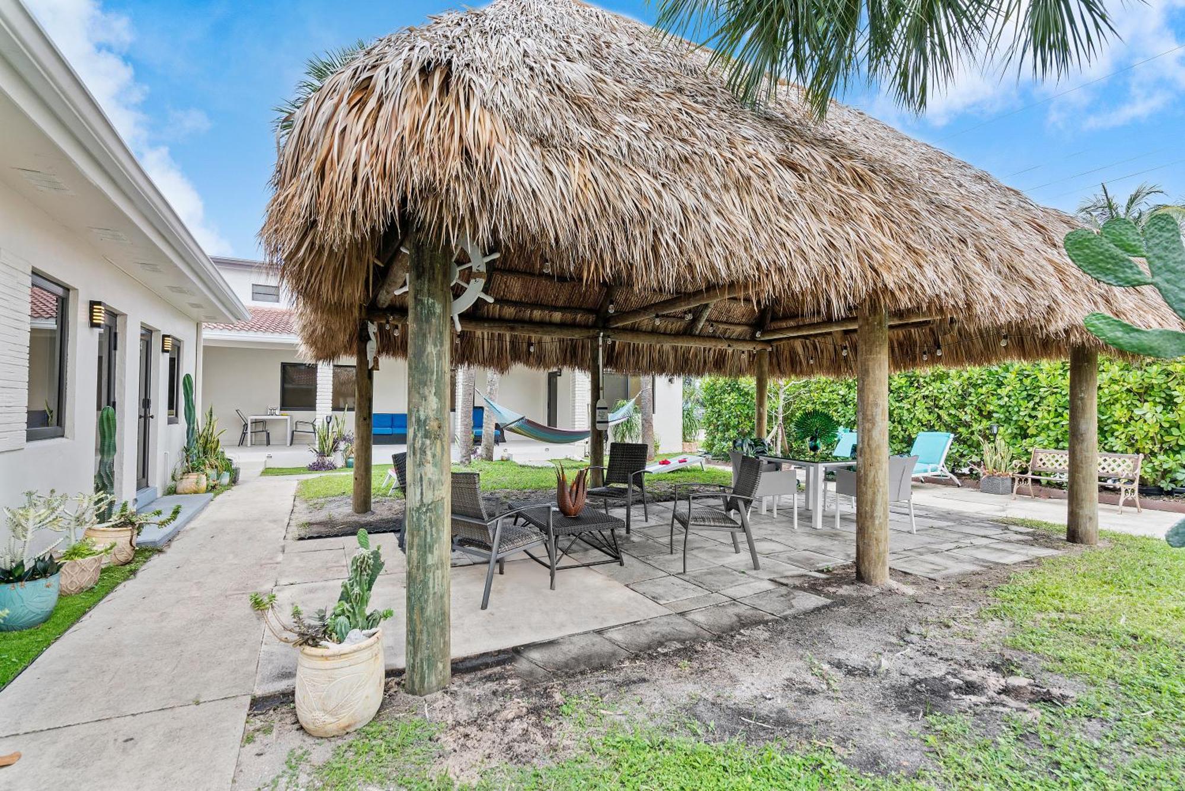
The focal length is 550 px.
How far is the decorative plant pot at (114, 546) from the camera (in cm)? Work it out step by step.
Opposite edges: (83, 536), (135, 536)
True span ≈ 35.1 cm
Apparent span = 135 − 83 = 52 px
Distance = focal length × true span / apparent span = 550 × 35.1 / 52 = 371.2 cm
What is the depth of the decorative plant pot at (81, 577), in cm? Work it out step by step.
Opposite edges: (59, 573), (100, 573)
True span ≈ 23.8 cm
Apparent span = 100 − 59 = 41 px
Distance = focal length × true span / apparent span = 550 × 23.8 / 41 = 319.3 cm
